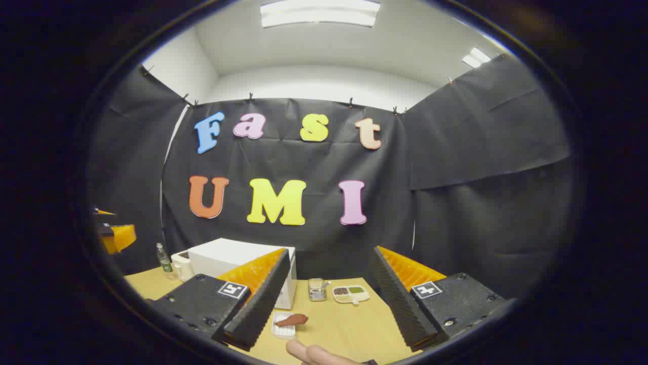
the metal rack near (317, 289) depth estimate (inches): 24
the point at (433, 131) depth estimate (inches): 33
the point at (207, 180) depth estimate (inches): 33
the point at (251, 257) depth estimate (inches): 21
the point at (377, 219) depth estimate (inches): 38
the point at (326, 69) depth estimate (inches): 63
